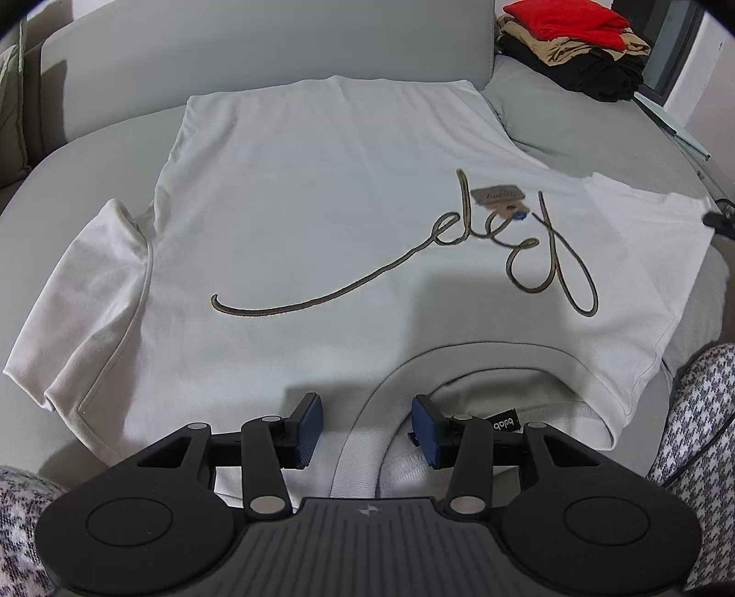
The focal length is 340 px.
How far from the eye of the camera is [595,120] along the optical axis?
34.5cm

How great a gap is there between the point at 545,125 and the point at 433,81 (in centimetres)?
20.3

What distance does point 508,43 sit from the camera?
1.440ft

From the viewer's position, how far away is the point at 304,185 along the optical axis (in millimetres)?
284

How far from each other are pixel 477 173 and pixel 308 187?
6.76 inches

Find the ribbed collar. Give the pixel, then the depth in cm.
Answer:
[367, 441], 15.9 cm

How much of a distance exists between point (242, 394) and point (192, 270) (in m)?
0.107

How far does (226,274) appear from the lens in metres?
0.220

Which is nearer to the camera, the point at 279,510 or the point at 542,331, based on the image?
the point at 279,510

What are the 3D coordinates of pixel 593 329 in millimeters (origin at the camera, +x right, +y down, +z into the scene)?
(158, 4, 209)

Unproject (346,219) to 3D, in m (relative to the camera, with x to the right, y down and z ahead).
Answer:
(-0.019, -0.083, 0.261)

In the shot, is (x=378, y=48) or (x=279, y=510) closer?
(x=279, y=510)

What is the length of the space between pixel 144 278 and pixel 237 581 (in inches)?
9.15

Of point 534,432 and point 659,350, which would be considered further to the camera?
point 659,350

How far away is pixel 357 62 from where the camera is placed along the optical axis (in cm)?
42.2

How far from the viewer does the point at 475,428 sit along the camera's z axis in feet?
0.319

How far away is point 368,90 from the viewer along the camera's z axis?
41.1 cm

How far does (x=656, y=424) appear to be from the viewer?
194mm
